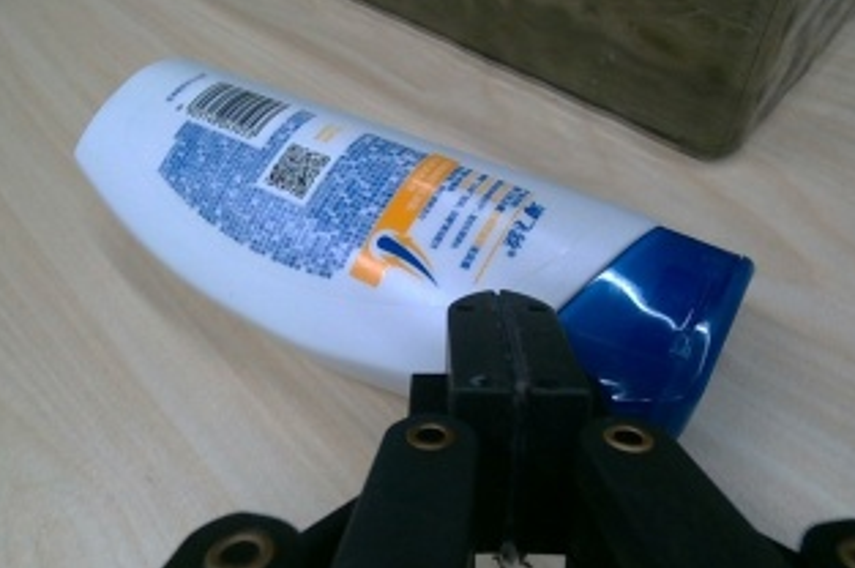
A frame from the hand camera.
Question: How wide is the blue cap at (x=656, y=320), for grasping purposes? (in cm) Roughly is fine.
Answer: 2

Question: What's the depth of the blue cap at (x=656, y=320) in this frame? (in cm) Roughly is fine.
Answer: 9

